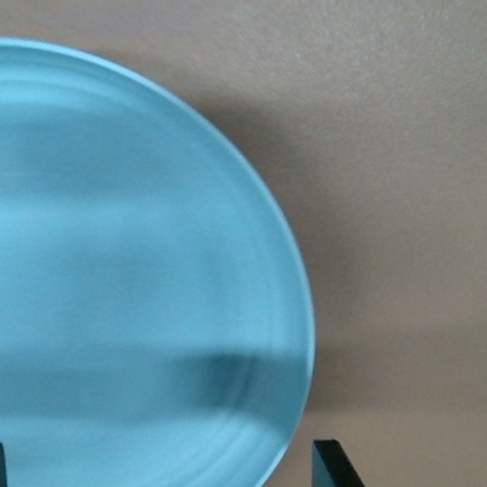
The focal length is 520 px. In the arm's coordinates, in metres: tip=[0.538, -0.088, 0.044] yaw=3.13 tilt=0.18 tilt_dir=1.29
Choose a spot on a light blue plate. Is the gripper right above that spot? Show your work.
Light blue plate: pixel (23, 254)
Going straight down, the gripper lands at: (172, 379)
Offset right in the picture ≈ -0.055 m
Offset up in the picture ≈ 0.051 m
Picture right, in the arm's axes = (cos(yaw), sin(yaw)) = (cos(3.13), sin(3.13)) = (-1.000, 0.012)
Picture up, in the arm's axes = (-sin(yaw), cos(yaw)) = (-0.012, -1.000)
Move = offset right * picture right + offset up * picture up = -0.055 * (-1.000, 0.012) + 0.051 * (-0.012, -1.000) = (0.054, -0.052) m
Goal = tip + move = (0.538, -0.088) + (0.054, -0.052) = (0.592, -0.140) m
Distance to move = sqrt(0.054^2 + (-0.052)^2) = 0.075 m
Lined up (within 0.02 m)? 0.075 >= 0.02, so no
